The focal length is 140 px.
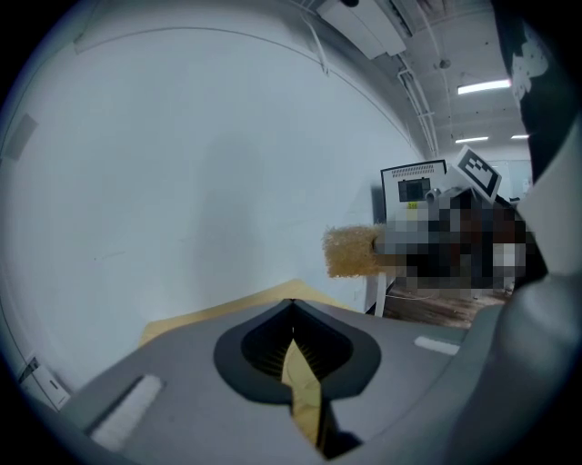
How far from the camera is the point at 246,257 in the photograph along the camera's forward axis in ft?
1.55

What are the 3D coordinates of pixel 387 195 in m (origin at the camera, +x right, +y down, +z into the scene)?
(0.653, -0.245, 0.791)

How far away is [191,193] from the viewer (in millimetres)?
362

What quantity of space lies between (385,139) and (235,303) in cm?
184.6

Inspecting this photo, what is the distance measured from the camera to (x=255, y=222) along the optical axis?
483 millimetres

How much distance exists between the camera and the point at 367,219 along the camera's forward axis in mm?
889

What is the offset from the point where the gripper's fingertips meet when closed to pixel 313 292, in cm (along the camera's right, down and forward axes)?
(7.3, 16.4, 34.9)

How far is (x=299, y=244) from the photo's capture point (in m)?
0.59

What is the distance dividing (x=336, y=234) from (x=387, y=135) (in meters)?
1.82

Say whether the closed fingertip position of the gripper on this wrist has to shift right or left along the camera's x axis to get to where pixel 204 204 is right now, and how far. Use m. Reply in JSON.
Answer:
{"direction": "left", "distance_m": 0.281}

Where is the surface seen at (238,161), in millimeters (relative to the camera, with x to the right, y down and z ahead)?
(-182, -250, 432)

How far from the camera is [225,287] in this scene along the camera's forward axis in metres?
0.43

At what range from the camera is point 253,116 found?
437mm

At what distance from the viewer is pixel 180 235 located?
1.156 feet

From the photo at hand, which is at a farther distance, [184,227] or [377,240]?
[184,227]

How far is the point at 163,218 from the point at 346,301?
1.05 m

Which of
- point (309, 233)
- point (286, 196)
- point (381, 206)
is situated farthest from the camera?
point (381, 206)

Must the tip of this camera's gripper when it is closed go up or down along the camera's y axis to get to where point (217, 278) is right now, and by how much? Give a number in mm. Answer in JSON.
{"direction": "down", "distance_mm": 104}

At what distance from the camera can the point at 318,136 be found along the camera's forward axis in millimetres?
615

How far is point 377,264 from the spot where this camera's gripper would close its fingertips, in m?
0.10

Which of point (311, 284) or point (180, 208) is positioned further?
point (311, 284)

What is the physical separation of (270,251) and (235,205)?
0.694 ft

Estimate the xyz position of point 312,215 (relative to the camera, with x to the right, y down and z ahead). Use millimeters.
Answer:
(100, -75, 617)

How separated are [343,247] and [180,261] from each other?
45.7 cm

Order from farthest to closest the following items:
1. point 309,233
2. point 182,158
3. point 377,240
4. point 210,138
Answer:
point 309,233, point 210,138, point 182,158, point 377,240

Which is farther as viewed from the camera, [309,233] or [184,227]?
[309,233]

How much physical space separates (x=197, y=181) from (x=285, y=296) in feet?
1.60
